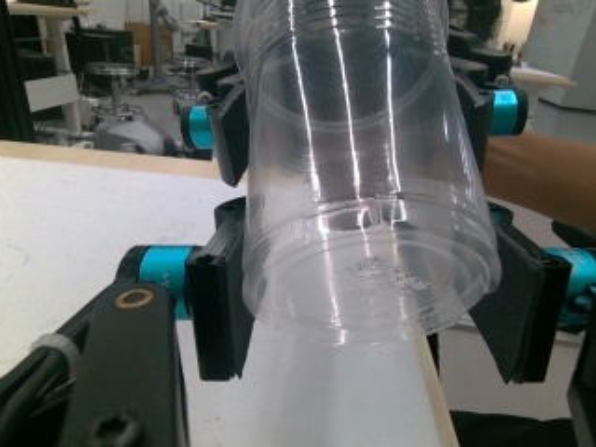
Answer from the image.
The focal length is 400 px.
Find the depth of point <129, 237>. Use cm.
Close to 38.3 centimeters.
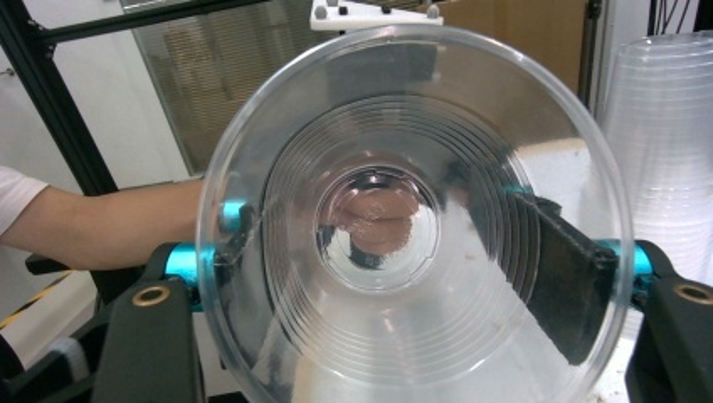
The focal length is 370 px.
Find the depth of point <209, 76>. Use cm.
Close to 225.8 centimeters.
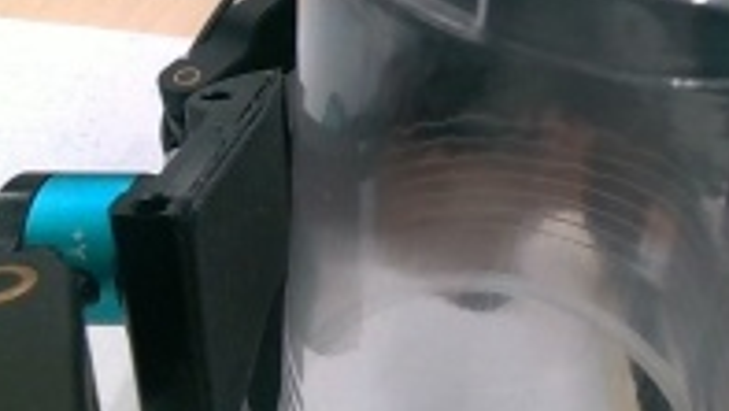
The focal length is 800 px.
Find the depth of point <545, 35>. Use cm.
Close to 6.2 centimeters.
